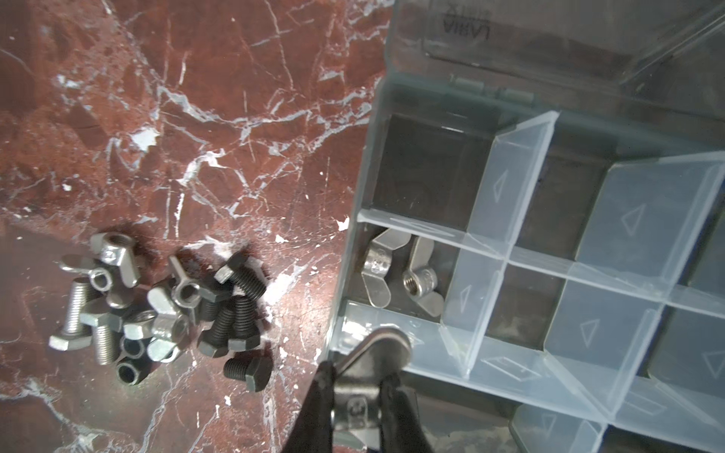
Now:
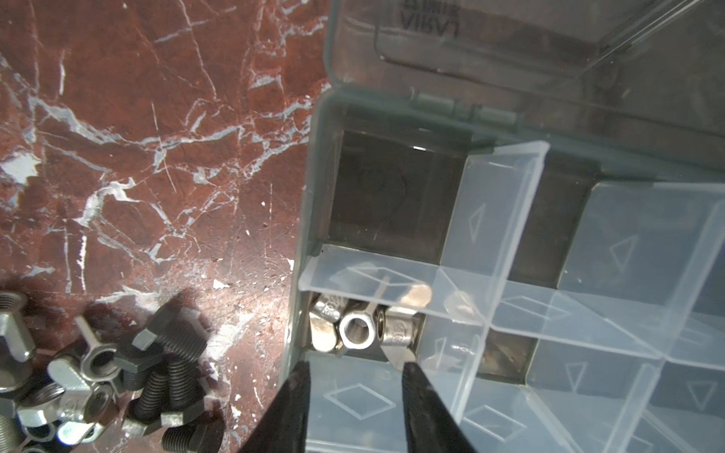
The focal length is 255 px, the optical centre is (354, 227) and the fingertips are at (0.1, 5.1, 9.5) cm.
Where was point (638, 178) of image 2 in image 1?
[646, 156]
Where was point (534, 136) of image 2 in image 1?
[547, 108]
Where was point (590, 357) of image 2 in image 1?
[601, 314]
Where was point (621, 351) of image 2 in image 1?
[624, 293]
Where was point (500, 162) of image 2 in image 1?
[520, 138]
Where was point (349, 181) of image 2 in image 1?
[393, 157]
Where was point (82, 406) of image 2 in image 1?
[170, 327]
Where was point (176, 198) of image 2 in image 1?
[254, 166]
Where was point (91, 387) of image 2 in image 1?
[177, 313]
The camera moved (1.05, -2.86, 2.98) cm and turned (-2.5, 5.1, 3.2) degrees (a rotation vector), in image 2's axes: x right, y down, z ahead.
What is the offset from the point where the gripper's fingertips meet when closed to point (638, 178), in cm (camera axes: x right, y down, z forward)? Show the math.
In image 1: (646, 156)
Lens distortion: small
Without the rotation = (646, 156) rotated by (2.5, -5.1, -3.2) degrees = (597, 136)
Shift in y = 136 − 178 = -42 px
Pixels from centre = 136 − 227 = -91 px
Depth = (focal length × move down − pixels from centre × move ahead) / shift = (255 × (-2.86) − (-91) × 2.98) / (-42) = (-729.3 − (-271.18)) / (-42) = -458.12 / (-42) = 10.9 cm
Right of the camera = (x − centre x) × depth / focal length = (638 − 354) × 10.9 / 255 = 12.1 cm
Down from the camera = (y − centre y) × depth / focal length = (178 − 227) × 10.9 / 255 = -2.1 cm
From the fingertips = (right, down, depth) − fingertips = (12.1, -2.1, 10.9) − (0.1, 5.1, 9.5) = (12.0, -7.2, 1.4) cm
Between the fingers? no
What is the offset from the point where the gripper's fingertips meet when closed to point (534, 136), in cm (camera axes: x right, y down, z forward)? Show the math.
In image 1: (547, 108)
Lens distortion: small, but non-square pixels can throw off triangulation
Estimated depth ≈ 9.0 cm
Right of the camera ≈ 6.4 cm
Down from the camera ≈ -3.0 cm
From the fingertips = (right, down, depth) − fingertips = (6.4, -3.0, 9.0) − (0.1, 5.1, 9.5) = (6.3, -8.1, -0.5) cm
Between the fingers? no
